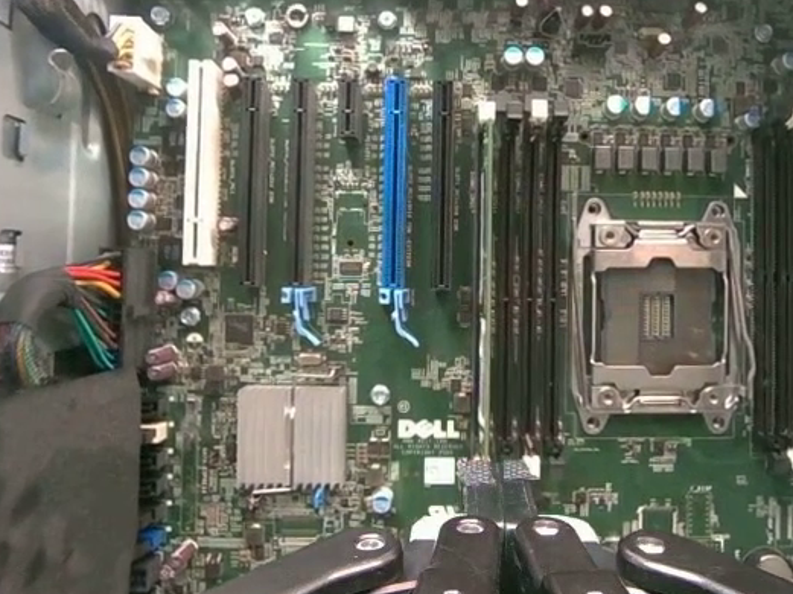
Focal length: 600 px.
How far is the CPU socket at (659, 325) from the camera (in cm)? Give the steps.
Actual span: about 8.4 cm
Endpoints: (659, 221), (659, 413)
Apparent span = 413 - 221 = 192 px
Distance from the camera = focal length * actual span / apparent span = 600 * 8.4 / 192 = 26.2 cm
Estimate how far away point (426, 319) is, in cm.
26.3
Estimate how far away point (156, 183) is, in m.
0.260
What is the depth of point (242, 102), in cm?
25.5
